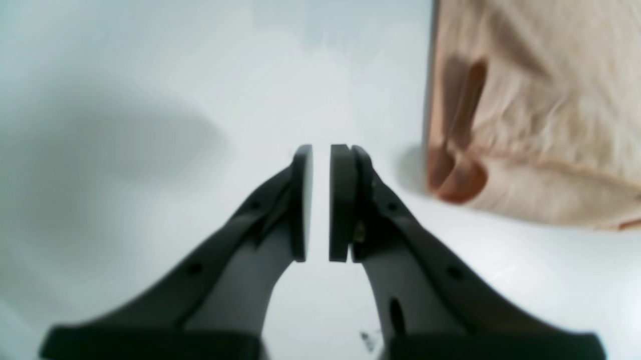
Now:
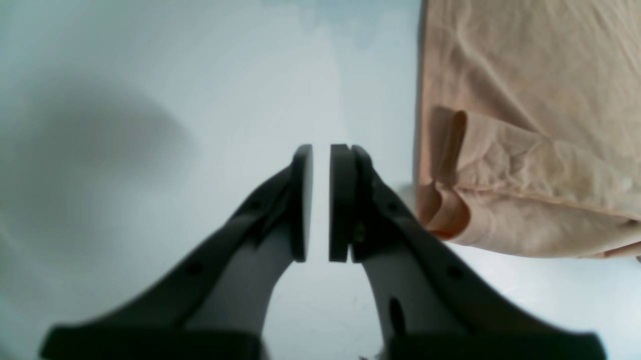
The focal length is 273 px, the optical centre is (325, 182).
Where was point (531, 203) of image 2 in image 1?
[551, 169]
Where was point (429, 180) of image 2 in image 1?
[441, 139]
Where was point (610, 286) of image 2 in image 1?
[625, 259]
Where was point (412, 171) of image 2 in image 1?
[422, 129]
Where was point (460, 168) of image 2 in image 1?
[476, 126]
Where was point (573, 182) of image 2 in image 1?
[594, 146]
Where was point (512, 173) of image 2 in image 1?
[532, 133]
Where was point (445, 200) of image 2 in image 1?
[458, 162]
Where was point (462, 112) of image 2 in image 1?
[482, 63]
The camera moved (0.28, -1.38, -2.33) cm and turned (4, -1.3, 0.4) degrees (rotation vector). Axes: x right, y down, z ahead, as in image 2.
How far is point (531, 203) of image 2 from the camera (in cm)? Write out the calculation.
Match in image 1: (551, 169)
Lens distortion: small
Corrected for the turn = (551, 169) rotated by (-4, 1.3, -0.4) degrees = (561, 186)
Disparity in x = 561 - 531 = 30 px
Pixels from centre = 561 - 325 = 236 px
Depth = (focal length * move right - pixels from centre * move ahead) / disparity = (273 * 0.28 - 236 * (-2.33)) / 30 = (76.44 - (-549.88)) / 30 = 626.32 / 30 = 20.9 cm
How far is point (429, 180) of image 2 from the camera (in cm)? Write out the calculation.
Match in image 1: (441, 139)
Lens distortion: small
Corrected for the turn = (441, 139) rotated by (-4, 1.3, -0.4) degrees = (447, 157)
Disparity in y = 157 - 180 = -23 px
Pixels from centre = 157 - 182 = -25 px
Depth = (focal length * move down - pixels from centre * move ahead) / disparity = (273 * (-1.38) - (-25) * (-2.33)) / (-23) = (-376.74 - 58.25) / (-23) = -434.99 / (-23) = 18.9 cm
